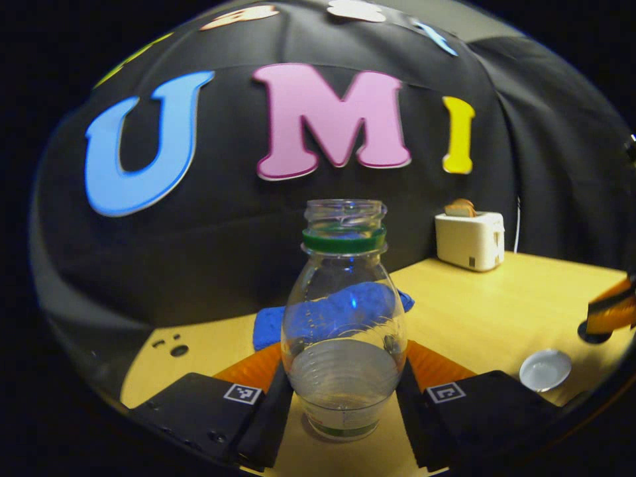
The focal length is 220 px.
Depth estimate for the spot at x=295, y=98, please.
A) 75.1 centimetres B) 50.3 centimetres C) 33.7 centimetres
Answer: C
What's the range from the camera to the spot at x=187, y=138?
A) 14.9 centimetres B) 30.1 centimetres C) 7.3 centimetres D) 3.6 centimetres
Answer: B
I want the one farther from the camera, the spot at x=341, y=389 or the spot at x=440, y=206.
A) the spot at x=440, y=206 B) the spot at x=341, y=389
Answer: A
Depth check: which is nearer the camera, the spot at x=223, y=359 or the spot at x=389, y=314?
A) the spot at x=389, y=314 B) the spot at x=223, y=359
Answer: A
